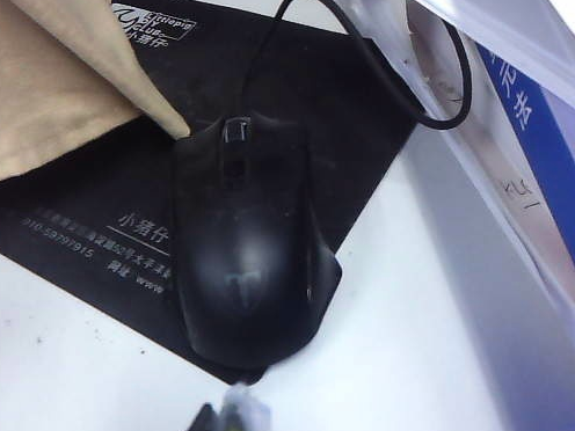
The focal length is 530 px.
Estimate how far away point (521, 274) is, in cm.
20.2
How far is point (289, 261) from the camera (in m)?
0.183
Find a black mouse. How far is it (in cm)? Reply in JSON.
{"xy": [244, 241], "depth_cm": 18.5}
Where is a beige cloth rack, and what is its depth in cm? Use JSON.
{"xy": [1, 57], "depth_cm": 19.6}
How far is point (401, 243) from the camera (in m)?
0.218
